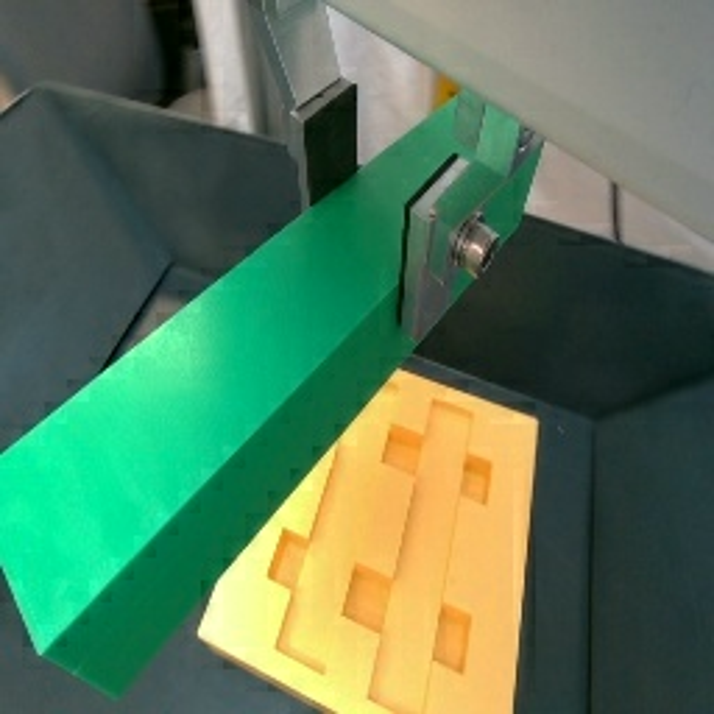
> Checking: how far is the surface at column 481, row 361 from my camera right now?
I'd say 48.3 cm.
> Where along the depth axis is the surface at column 676, row 581, counting from the camera?
Looks like 33.7 cm.
> Hey, which is nearer the camera, the surface at column 453, row 202 or the surface at column 556, row 361?
The nearer one is the surface at column 453, row 202.
> From the viewpoint of this shot, is the surface at column 679, row 283 under 21 cm away? Yes or no?
No
> Estimate the distance between the camera and the surface at column 280, row 422.
Maybe 10.6 cm.
